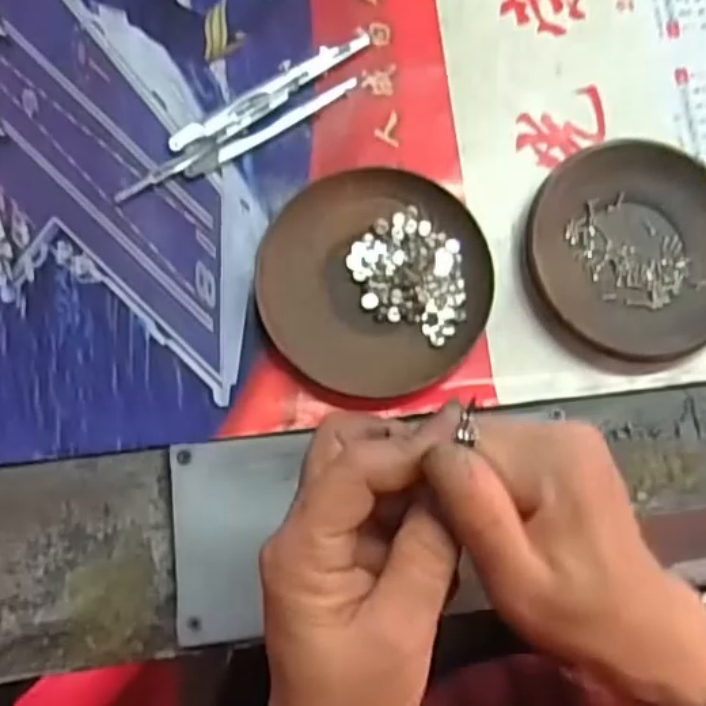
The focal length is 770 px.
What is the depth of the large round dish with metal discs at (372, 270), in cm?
39.3
